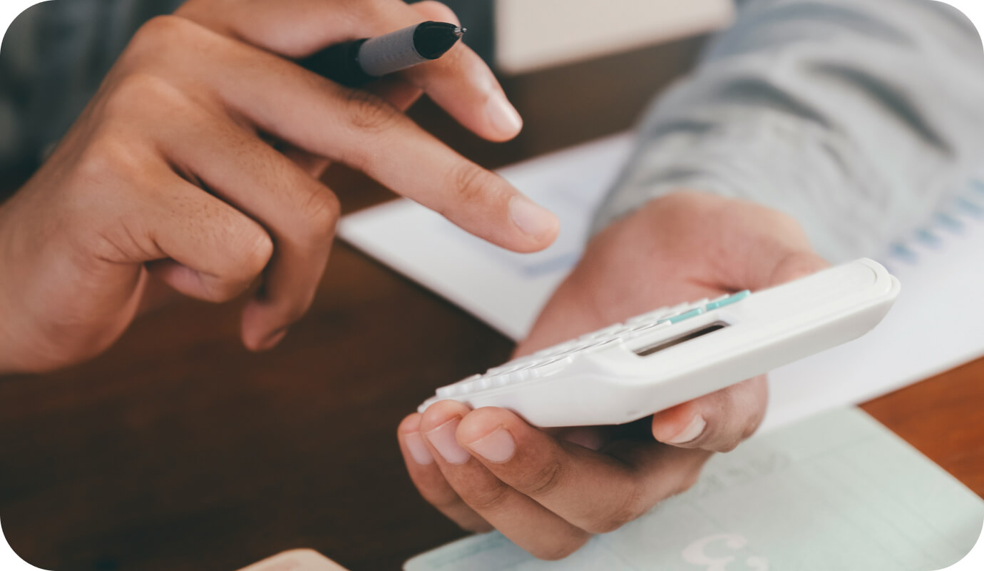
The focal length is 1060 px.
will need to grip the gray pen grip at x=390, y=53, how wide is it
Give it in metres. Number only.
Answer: 0.012
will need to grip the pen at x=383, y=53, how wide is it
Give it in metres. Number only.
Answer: 0.012
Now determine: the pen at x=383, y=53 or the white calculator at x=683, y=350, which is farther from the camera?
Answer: pen
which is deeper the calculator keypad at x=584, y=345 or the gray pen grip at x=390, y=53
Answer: gray pen grip
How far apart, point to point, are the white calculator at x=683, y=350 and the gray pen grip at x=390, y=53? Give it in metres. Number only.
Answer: 0.142
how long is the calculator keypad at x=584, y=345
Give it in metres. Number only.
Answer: 0.088
